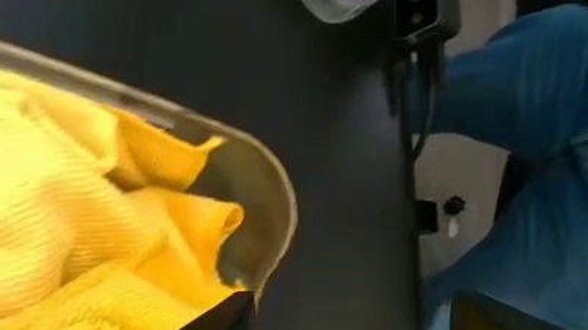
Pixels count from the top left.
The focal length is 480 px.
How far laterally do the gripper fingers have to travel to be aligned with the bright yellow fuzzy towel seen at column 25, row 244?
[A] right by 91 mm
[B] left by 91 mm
B
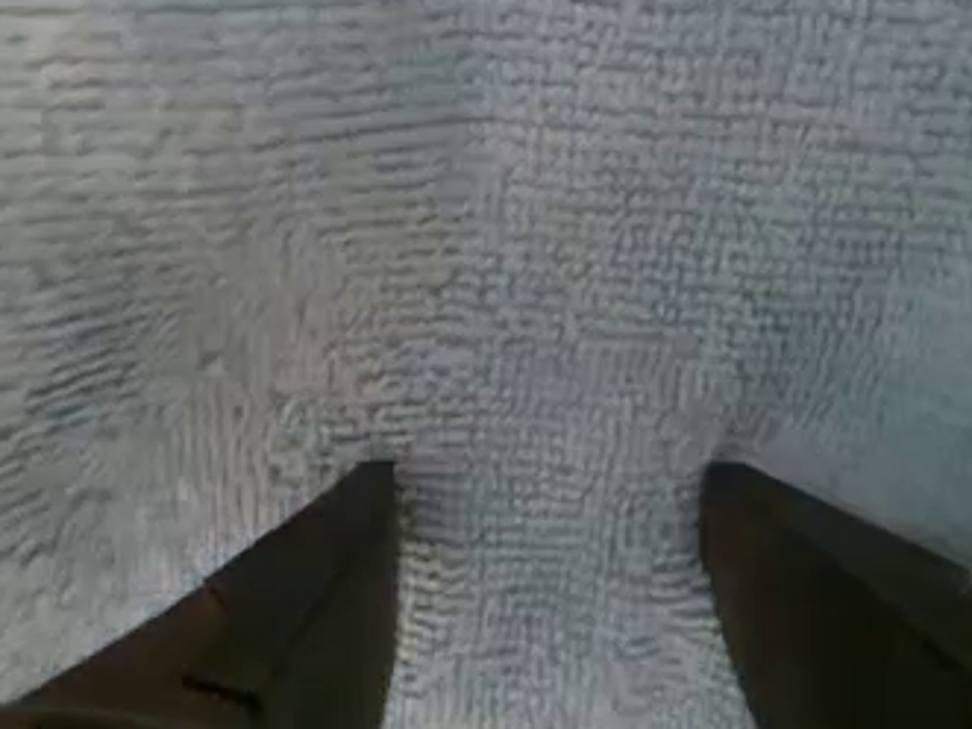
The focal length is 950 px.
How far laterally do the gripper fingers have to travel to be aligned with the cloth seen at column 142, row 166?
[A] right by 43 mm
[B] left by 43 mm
B
